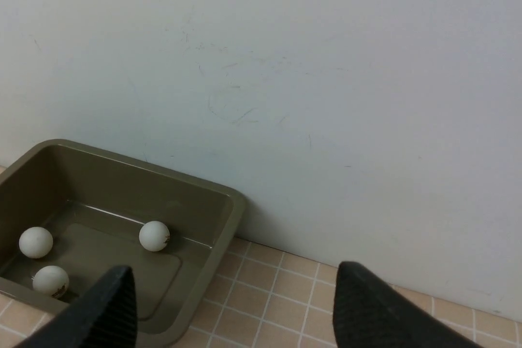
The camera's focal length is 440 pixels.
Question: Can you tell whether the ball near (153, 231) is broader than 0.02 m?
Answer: Yes

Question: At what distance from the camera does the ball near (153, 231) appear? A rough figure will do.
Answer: 57 cm

